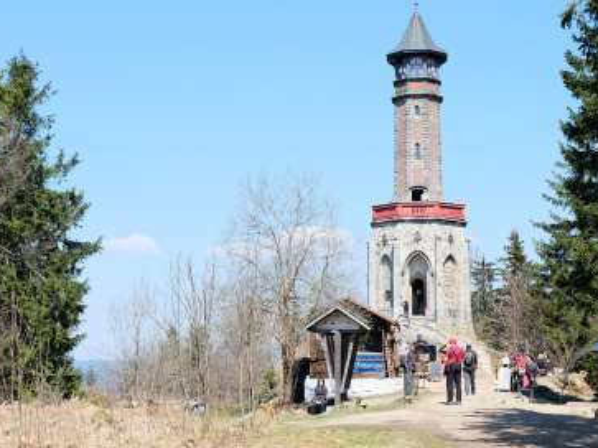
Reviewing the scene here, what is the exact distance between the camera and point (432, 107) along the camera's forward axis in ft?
183

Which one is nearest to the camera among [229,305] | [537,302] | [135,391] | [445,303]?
[135,391]

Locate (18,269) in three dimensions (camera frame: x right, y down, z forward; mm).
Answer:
(-9239, 1497, 33934)

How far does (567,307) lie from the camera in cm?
3053

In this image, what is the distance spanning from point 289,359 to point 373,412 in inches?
564

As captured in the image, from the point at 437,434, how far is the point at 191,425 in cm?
387

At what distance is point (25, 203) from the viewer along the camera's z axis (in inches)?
1359

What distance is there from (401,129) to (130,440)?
42.4 meters

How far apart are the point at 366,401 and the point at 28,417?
13.1m

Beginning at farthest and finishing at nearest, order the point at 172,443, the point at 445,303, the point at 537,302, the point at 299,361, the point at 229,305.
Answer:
the point at 445,303 > the point at 537,302 > the point at 229,305 > the point at 299,361 > the point at 172,443

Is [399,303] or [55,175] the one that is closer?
[55,175]

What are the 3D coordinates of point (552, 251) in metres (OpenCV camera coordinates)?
(7.95, 0.85, 31.42)

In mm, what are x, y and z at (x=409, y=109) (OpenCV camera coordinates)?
(6081, -6308, 55590)

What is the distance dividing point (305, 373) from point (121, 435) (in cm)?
1594

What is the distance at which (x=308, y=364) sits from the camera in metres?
31.6

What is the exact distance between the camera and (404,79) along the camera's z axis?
5626 centimetres

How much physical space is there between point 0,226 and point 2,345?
617cm

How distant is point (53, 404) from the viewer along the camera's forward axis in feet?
52.2

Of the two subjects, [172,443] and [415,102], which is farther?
[415,102]

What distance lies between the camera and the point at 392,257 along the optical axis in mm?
54885

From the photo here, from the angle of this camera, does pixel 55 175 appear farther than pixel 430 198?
No

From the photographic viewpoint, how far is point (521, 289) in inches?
2071

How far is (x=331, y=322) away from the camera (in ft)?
86.5
